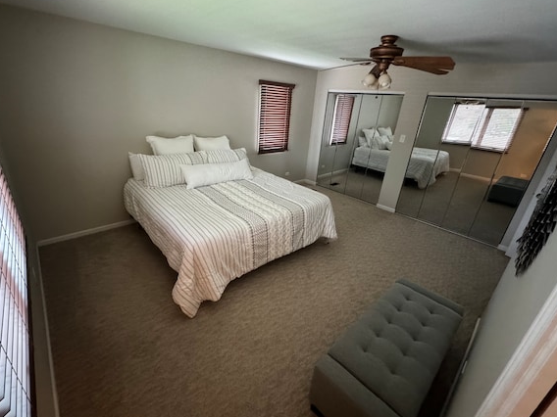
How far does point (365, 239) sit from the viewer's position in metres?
3.16

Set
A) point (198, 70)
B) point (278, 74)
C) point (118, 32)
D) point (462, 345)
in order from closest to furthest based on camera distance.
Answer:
point (462, 345)
point (118, 32)
point (198, 70)
point (278, 74)

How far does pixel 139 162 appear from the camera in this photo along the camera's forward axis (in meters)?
2.74

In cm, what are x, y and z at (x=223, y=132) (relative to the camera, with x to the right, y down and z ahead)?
(-85, -115, 358)

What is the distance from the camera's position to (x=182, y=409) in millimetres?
1315

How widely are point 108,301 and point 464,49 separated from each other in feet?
12.8

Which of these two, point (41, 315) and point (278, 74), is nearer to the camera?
point (41, 315)

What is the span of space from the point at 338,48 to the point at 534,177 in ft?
8.77

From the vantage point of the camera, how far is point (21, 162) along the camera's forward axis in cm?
220

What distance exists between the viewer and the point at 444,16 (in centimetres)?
158

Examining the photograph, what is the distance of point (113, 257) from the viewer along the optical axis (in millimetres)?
2404

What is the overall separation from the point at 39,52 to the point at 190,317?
271 cm

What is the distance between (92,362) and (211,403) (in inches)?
31.7

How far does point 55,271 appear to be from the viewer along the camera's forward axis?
215 centimetres

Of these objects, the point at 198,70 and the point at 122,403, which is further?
the point at 198,70

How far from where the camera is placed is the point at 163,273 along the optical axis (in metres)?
2.24

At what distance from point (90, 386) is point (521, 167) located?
4487mm

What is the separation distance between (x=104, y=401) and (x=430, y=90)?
178 inches

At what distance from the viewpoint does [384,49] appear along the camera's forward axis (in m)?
1.99

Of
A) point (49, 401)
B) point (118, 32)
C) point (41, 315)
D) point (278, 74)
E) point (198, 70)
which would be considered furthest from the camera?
point (278, 74)

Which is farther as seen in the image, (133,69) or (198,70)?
(198,70)

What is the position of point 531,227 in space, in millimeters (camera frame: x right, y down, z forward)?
(1388, 103, 1378)

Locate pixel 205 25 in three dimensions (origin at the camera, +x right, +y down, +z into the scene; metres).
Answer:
(-0.68, -1.68, 2.15)
